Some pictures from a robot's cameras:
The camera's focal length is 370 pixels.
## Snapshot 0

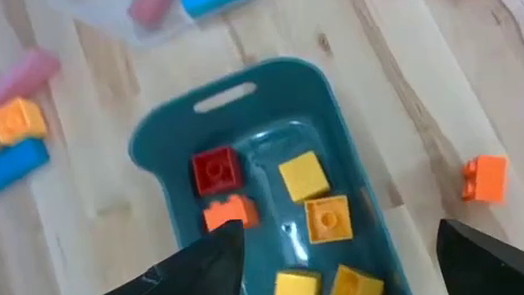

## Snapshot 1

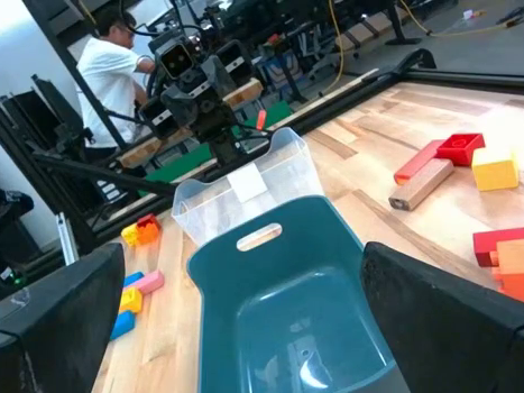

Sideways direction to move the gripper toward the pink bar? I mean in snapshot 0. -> Left.
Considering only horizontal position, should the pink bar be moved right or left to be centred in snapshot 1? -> Right.
